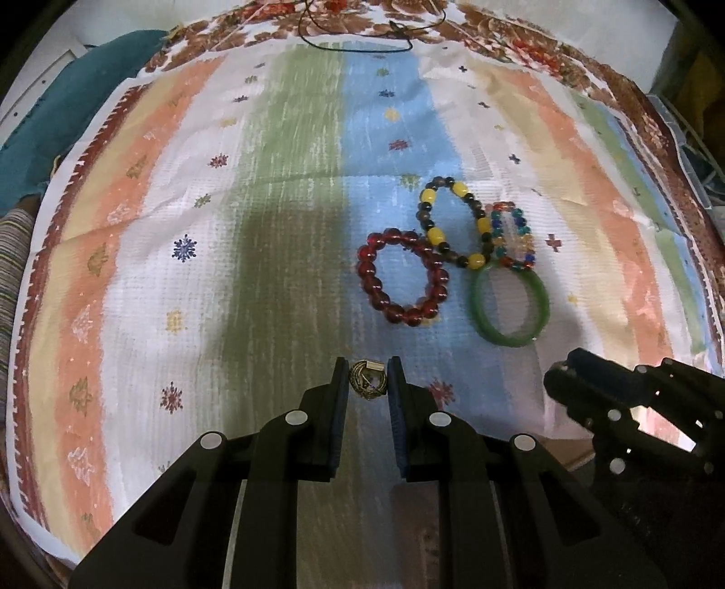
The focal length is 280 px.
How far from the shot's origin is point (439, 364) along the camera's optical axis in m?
0.18

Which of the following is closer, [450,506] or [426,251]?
[450,506]

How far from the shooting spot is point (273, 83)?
11.05 inches

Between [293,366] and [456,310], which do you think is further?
[456,310]

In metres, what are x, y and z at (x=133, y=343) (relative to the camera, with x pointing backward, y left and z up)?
(-0.162, 0.187, -0.035)

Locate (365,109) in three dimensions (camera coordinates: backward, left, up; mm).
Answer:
(-267, 2, 218)

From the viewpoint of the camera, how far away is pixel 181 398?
154mm

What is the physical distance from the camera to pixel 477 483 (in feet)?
0.17

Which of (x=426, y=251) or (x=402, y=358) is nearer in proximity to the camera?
(x=402, y=358)

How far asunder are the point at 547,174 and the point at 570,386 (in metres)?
0.27

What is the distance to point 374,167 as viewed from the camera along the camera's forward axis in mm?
235

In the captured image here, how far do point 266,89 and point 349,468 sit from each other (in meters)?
0.42

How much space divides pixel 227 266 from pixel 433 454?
0.620 feet

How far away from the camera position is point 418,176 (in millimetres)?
233

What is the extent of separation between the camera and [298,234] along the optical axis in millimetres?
206

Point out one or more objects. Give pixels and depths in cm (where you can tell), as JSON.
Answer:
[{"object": "teal cushion", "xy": [59, 127]}, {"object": "multicoloured bead bracelet", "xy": [514, 238]}, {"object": "dark cord", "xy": [363, 41]}, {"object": "striped cloth", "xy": [272, 181], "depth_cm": 22.5}, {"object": "striped fabric", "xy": [11, 254]}, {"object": "small brass-coloured ornate ring", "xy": [367, 384]}]

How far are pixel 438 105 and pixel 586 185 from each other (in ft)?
0.73

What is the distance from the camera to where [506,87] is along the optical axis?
0.33 metres
